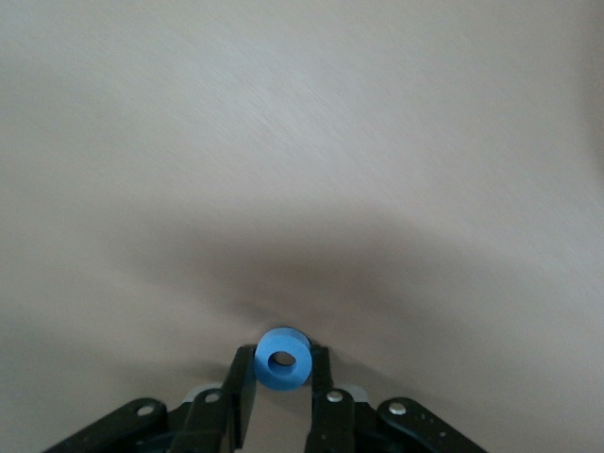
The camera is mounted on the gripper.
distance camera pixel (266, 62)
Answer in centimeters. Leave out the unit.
14.4
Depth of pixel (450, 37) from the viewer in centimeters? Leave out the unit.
14.3
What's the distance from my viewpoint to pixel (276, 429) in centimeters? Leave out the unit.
16.5
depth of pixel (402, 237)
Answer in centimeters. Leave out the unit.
15.3
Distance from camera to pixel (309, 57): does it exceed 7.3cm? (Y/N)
Y.
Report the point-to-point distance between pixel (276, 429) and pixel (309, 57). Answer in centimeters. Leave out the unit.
16.1
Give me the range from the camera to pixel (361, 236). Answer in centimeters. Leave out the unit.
15.3
